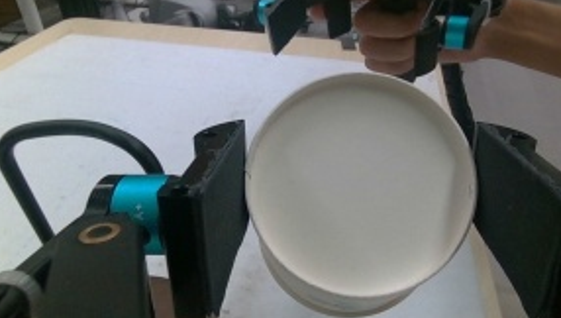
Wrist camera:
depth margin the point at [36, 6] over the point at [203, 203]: 1891 millimeters.
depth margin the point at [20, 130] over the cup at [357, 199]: 80 millimeters.
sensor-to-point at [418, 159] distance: 97 millimeters.
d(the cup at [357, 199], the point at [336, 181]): 6 millimeters.
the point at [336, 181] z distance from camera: 98 millimeters.
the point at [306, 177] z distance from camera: 98 millimeters.
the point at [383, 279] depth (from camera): 89 millimeters.
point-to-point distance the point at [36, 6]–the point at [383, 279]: 2285 millimeters.
